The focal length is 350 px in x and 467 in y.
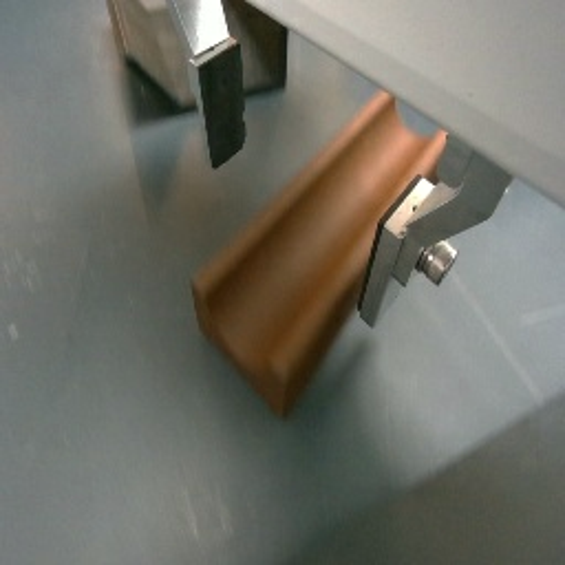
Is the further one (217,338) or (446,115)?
(217,338)

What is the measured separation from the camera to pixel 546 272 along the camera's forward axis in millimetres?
176

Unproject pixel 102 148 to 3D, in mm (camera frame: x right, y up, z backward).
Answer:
(-107, 62, -212)

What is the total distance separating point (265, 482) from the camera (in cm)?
12.4

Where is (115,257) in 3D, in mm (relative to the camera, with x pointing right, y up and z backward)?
(-80, 9, -171)

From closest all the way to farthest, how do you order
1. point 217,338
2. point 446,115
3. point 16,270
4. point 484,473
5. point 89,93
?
point 446,115 → point 484,473 → point 217,338 → point 16,270 → point 89,93

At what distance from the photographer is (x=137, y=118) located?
22.8 centimetres

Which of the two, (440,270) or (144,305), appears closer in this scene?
(440,270)

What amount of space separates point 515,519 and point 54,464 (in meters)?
0.150

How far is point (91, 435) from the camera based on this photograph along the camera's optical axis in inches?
5.09

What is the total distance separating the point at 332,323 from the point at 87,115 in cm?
19.9

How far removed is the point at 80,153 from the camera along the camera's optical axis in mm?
209

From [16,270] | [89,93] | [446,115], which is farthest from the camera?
[89,93]

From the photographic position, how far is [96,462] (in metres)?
0.125

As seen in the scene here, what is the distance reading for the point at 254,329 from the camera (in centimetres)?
13.4

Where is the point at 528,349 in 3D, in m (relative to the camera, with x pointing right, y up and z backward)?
(0.114, -0.023, -0.154)

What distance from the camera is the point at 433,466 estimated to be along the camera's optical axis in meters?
0.128

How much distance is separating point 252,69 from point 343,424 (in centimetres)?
19.8

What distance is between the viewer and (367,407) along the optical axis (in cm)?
13.9

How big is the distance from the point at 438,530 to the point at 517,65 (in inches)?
3.63

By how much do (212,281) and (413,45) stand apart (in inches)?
3.50

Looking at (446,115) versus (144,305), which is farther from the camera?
(144,305)

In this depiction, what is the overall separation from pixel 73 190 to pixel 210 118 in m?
0.093
